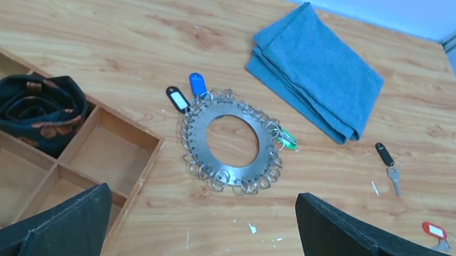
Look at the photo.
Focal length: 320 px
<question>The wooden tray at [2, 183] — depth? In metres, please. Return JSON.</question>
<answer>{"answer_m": 0.348}</answer>
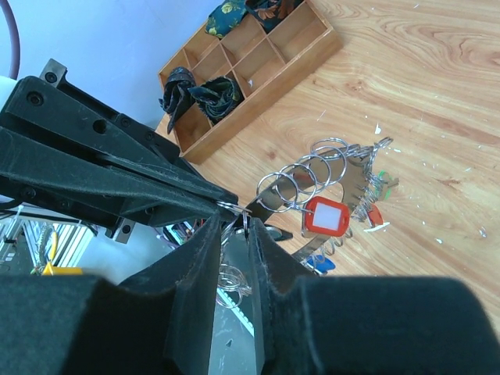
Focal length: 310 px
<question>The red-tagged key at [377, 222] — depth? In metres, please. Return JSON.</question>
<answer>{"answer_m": 0.393}</answer>
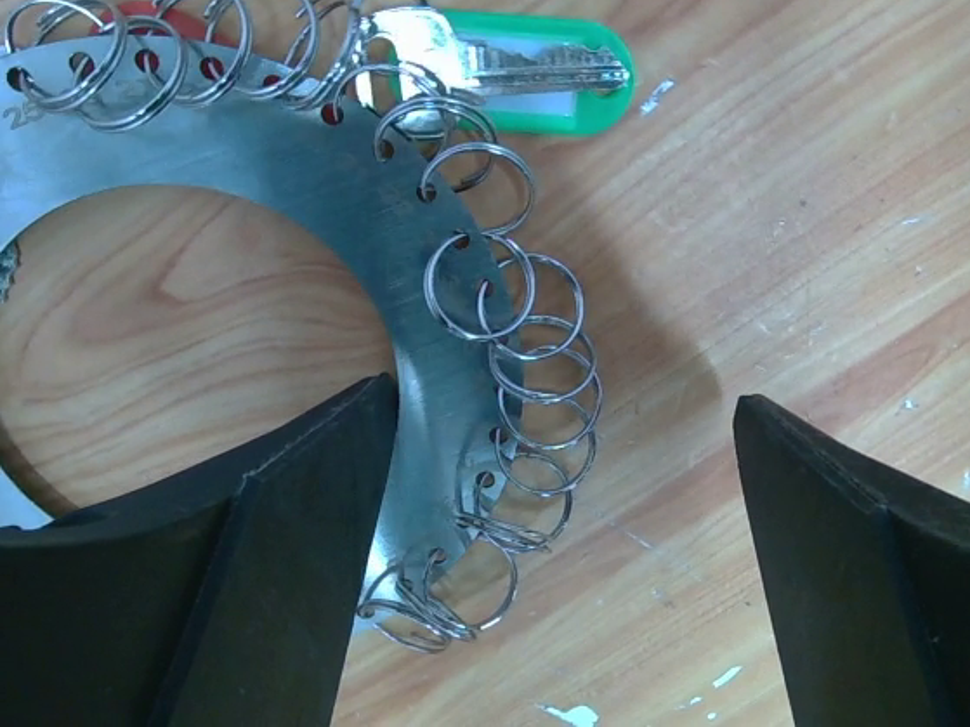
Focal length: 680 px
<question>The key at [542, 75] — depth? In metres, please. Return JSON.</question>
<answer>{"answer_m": 0.135}</answer>
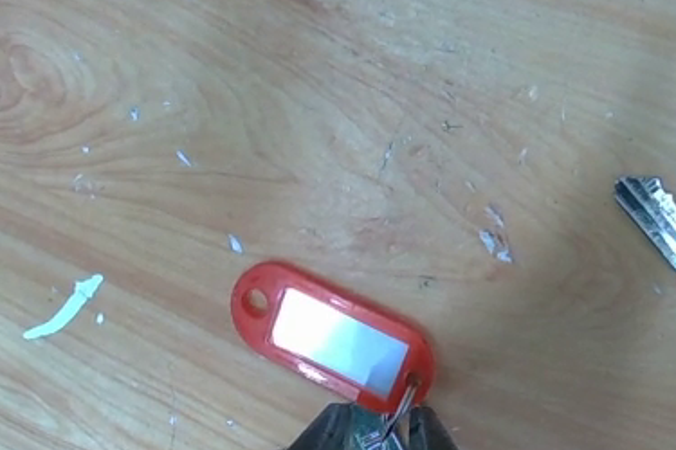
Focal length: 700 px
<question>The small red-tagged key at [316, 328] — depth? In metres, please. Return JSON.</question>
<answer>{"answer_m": 0.156}</answer>
